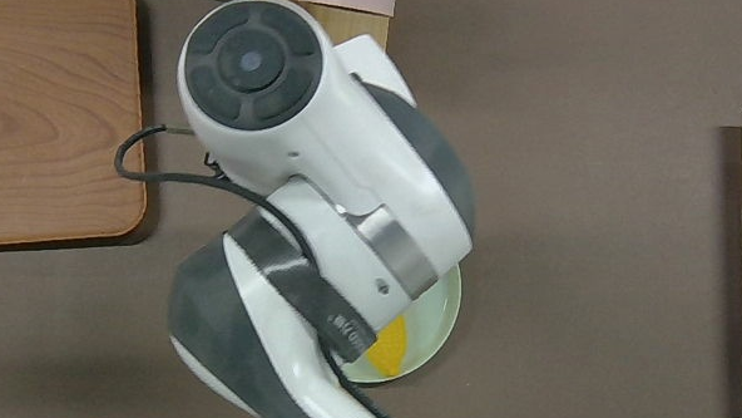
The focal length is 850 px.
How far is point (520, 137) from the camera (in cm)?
87.1
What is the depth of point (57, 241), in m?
0.849
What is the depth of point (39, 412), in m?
0.839
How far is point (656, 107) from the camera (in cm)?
87.5
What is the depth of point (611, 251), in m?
0.853
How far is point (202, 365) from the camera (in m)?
0.432
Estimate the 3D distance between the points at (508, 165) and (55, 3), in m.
0.491
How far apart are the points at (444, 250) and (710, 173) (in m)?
0.529
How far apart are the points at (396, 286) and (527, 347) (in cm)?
43.6
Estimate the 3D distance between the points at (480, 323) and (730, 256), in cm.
25.7
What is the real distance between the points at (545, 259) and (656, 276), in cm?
11.1
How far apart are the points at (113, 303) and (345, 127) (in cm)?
51.1
